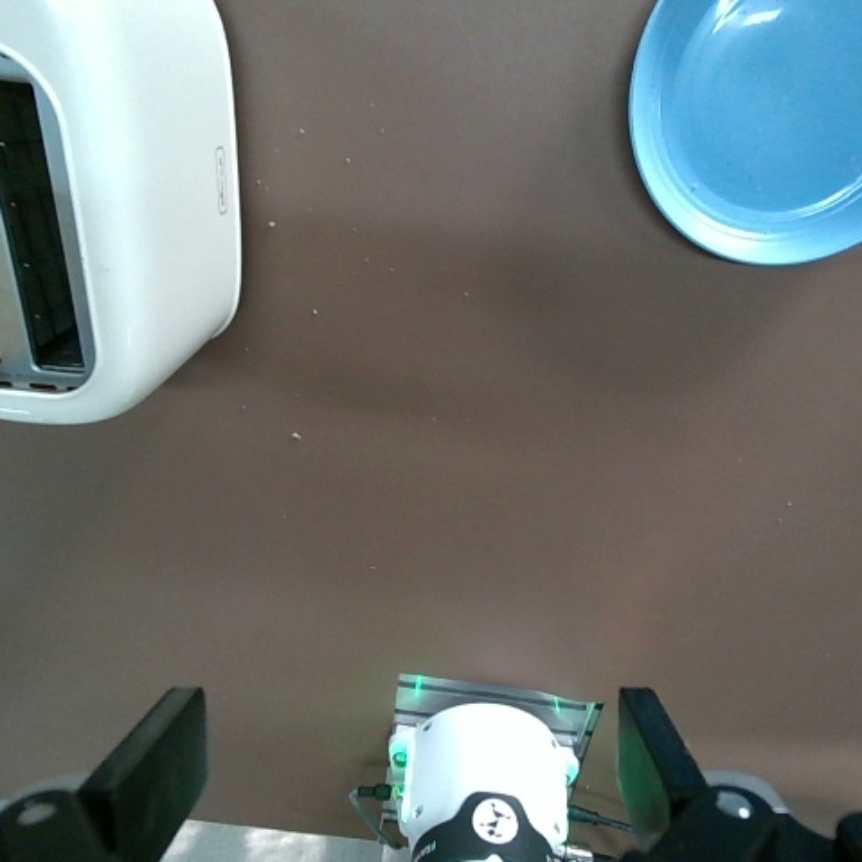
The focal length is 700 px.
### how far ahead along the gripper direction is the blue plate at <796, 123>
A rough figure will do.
275 mm

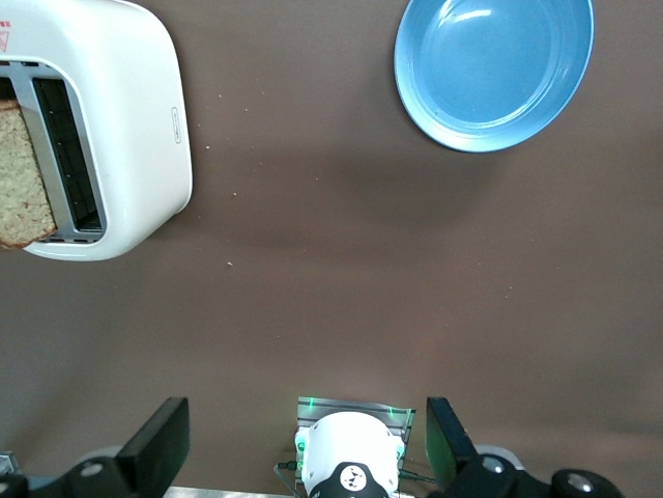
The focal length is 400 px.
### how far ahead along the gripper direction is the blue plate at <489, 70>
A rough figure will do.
290 mm

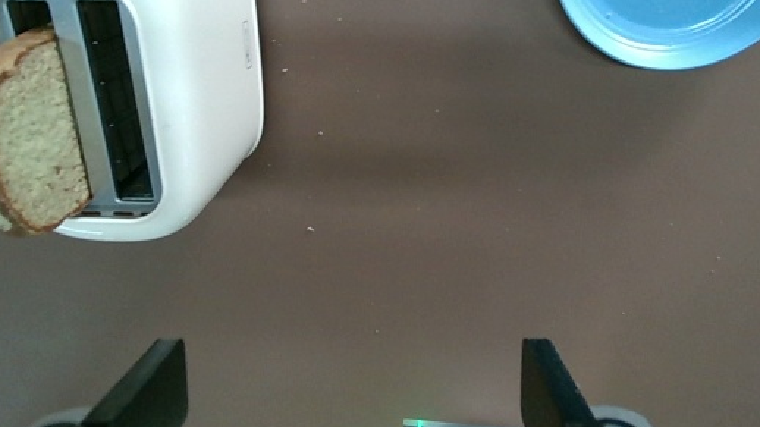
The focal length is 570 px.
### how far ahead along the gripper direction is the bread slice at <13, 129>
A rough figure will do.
141 mm

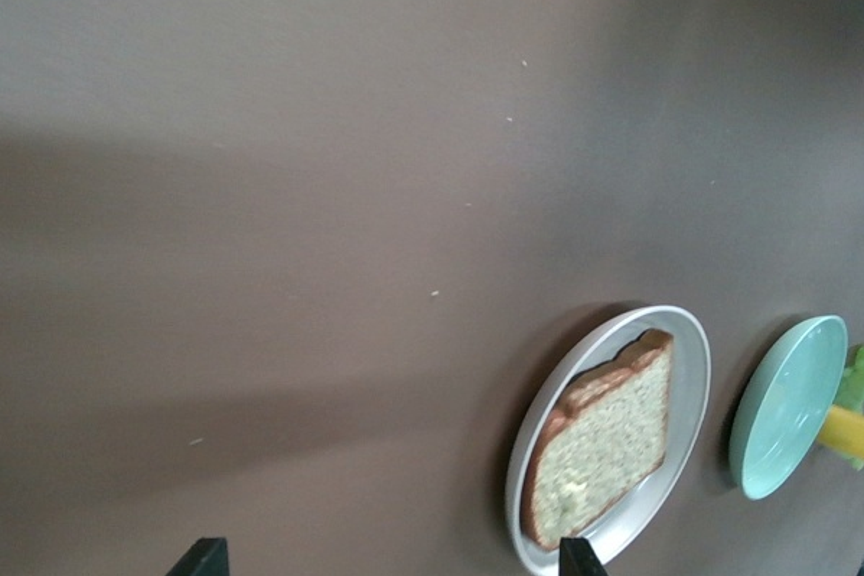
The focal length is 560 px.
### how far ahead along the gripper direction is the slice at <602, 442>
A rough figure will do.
195 mm

